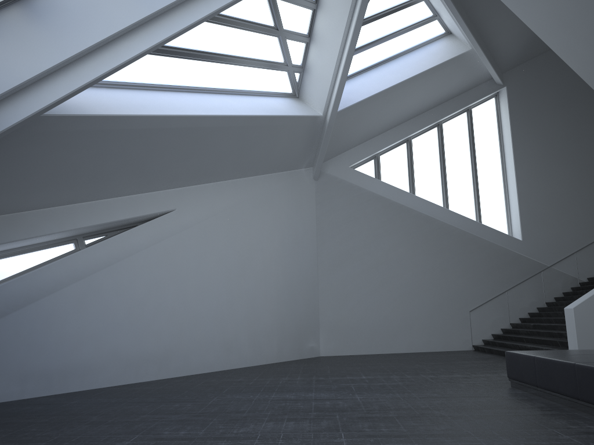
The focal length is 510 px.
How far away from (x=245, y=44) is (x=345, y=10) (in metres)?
2.66

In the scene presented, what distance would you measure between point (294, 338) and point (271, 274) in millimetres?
2066

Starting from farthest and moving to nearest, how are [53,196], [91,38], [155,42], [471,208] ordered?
[471,208], [53,196], [155,42], [91,38]

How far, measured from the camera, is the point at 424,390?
8.17 meters

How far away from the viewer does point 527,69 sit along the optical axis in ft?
64.7

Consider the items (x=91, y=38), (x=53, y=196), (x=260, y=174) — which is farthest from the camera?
(x=260, y=174)

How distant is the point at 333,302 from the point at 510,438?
37.0ft

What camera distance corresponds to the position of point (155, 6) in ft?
26.9

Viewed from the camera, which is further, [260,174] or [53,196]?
[260,174]

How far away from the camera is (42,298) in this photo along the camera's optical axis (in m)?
8.67

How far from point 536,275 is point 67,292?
1544 centimetres

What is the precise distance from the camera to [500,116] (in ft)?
64.3

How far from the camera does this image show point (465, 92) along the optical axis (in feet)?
61.7

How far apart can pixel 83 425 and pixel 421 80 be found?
47.0ft

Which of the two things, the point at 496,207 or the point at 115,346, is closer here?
the point at 115,346

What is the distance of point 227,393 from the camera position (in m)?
8.33

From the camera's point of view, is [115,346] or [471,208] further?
[471,208]

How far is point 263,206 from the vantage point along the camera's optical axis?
14236 mm

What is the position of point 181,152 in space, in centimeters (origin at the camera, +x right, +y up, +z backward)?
(-251, 152, -1118)

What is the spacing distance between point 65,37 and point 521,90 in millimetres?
16963

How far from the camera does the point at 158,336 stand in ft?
34.9

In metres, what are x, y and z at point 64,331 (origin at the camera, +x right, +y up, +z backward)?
(-4.04, -1.89, -8.92)

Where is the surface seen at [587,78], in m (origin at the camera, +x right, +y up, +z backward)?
(6.79, 3.37, -12.01)
